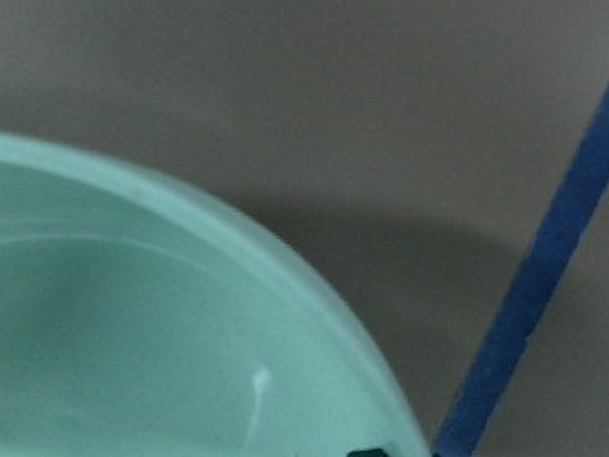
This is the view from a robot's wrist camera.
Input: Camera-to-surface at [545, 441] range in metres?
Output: 0.176 m
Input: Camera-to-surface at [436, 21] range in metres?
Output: 0.158 m
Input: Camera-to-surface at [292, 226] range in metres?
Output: 0.171 m
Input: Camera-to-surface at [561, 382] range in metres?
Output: 0.173 m
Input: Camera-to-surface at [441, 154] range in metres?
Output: 0.164 m
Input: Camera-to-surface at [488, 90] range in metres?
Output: 0.160 m
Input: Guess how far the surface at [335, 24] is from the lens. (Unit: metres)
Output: 0.160 m
